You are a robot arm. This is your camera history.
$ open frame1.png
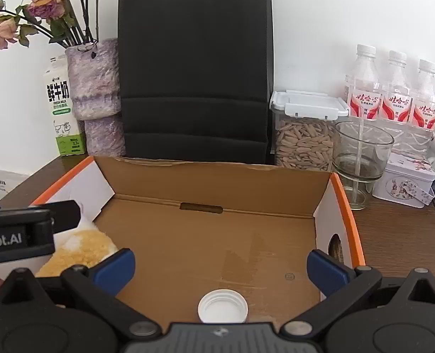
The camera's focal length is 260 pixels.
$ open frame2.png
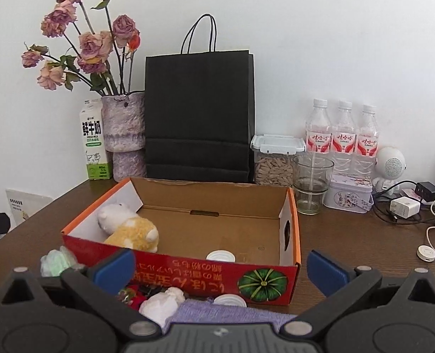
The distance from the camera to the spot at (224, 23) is 591 mm.
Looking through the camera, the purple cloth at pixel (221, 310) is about 265 mm away.
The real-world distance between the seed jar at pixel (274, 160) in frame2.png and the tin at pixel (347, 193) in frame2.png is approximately 178 mm.
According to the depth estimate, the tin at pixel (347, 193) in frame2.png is 521 mm from the camera.
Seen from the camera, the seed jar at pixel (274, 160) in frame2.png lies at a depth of 569 mm.
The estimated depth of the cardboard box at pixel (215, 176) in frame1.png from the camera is 329 mm.
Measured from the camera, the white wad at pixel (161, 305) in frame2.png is 267 mm away.
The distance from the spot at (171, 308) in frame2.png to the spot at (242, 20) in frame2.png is 633 mm.
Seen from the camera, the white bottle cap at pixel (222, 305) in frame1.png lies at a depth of 214 mm.
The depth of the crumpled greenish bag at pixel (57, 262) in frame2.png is 300 mm.
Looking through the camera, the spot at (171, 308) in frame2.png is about 267 mm away.
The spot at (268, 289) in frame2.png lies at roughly 292 mm from the camera.
